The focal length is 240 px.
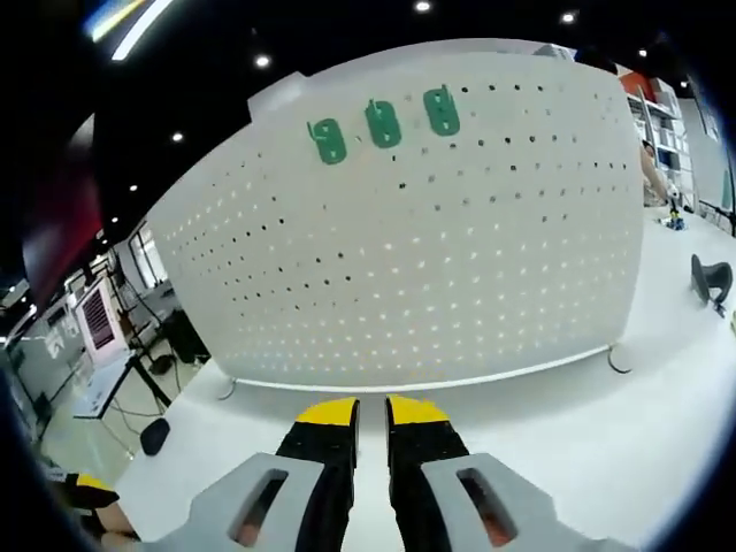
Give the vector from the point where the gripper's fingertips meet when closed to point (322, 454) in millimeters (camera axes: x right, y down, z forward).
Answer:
(-26, -4, -68)

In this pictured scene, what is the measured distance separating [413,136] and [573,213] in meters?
0.172

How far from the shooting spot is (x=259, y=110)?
2.017m

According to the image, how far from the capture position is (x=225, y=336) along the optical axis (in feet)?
1.152

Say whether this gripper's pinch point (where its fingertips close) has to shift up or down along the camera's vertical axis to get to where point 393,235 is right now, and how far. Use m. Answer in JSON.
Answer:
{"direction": "up", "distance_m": 0.101}

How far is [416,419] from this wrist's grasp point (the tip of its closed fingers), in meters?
0.045

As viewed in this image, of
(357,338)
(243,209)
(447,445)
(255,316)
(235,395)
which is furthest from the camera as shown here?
(235,395)

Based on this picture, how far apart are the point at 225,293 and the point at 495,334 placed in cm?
35.7

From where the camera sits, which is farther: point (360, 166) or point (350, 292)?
point (350, 292)

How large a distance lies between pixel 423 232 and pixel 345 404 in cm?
16.6

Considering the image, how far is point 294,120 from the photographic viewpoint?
185mm

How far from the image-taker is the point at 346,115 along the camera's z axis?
0.177m

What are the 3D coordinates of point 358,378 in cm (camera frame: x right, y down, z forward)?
(-1.9, 13.3, 32.4)

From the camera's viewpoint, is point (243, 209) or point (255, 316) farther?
point (255, 316)

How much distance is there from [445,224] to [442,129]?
87mm

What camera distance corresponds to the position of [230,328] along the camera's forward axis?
33.8 centimetres

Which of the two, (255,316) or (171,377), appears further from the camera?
(171,377)

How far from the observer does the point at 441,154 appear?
18.0 cm

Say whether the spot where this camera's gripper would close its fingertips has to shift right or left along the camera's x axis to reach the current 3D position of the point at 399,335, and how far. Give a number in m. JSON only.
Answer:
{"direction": "right", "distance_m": 0.020}

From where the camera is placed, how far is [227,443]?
0.272 metres

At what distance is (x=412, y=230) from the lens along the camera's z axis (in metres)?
0.216

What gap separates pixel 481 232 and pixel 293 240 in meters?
0.187

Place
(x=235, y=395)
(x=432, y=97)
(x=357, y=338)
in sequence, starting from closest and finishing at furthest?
(x=432, y=97), (x=357, y=338), (x=235, y=395)

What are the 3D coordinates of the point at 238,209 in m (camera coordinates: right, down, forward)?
(-0.153, -0.085, 0.240)

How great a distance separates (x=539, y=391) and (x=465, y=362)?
0.112 meters

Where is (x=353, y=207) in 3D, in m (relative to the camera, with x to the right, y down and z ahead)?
(-0.017, -0.071, 0.217)

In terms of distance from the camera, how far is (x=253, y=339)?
0.335 m
